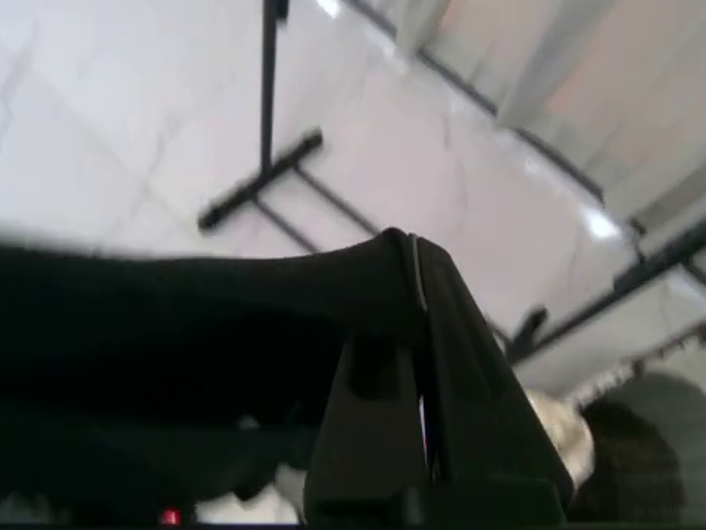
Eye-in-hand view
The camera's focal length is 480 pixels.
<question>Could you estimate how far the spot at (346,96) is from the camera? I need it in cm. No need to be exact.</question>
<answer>138</answer>
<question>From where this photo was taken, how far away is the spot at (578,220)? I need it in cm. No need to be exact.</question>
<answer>132</answer>
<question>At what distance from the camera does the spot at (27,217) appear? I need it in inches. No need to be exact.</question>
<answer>41</answer>
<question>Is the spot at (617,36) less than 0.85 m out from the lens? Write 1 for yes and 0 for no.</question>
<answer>0</answer>
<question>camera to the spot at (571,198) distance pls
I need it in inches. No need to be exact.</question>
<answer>53</answer>
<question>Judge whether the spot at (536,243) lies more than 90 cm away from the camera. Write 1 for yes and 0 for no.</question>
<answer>1</answer>
